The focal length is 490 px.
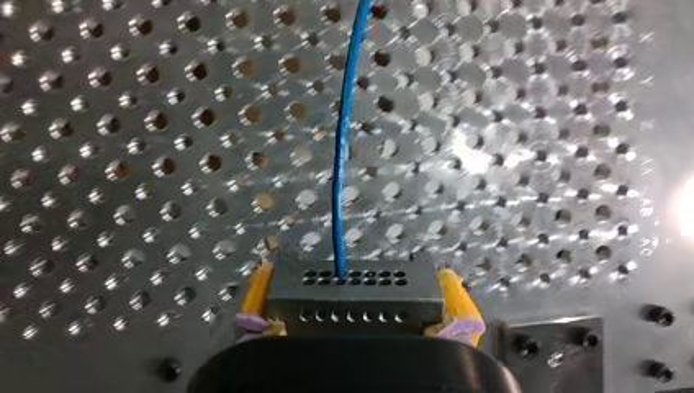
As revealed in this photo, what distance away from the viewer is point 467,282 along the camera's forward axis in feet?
0.78

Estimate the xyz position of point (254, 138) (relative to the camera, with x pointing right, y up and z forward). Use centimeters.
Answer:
(-4.2, 3.2, 21.9)

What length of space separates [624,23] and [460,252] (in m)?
0.13

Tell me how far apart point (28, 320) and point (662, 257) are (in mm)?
300

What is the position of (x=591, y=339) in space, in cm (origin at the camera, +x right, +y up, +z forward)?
(11.8, -6.3, 24.0)

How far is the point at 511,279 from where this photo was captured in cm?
23.9

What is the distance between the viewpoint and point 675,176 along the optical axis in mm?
237

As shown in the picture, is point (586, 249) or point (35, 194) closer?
point (35, 194)

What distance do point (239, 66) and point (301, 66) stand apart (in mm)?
27

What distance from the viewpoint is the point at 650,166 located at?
236 millimetres

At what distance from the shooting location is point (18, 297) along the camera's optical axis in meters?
0.22

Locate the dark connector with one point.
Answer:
(352, 287)

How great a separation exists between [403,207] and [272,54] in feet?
0.29

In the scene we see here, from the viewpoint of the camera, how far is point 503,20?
21.9 centimetres

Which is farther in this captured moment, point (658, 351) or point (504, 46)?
point (658, 351)

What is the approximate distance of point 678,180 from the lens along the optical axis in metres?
0.24

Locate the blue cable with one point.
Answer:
(344, 148)

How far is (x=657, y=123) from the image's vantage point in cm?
23.3
